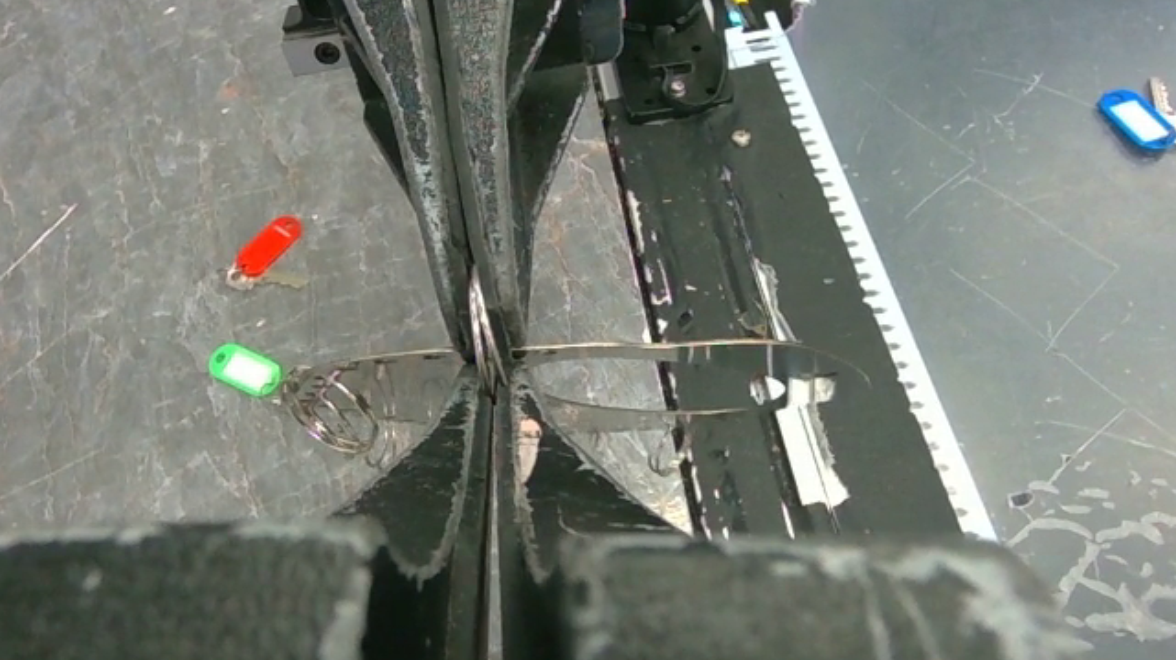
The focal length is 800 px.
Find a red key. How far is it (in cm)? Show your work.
Position in the image: (272, 241)
Edge pixels: (238, 273), (296, 220)
Span in pixels = sqrt((296 - 238)**2 + (273 - 220)**2) = 79 px
Physical span ~ 4.9 cm
Depth = focal length * physical span / span in pixels = 800 * 4.9 / 79 = 49.6 cm
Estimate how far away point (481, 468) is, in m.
0.098
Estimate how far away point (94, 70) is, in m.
0.622
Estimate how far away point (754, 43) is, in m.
0.536
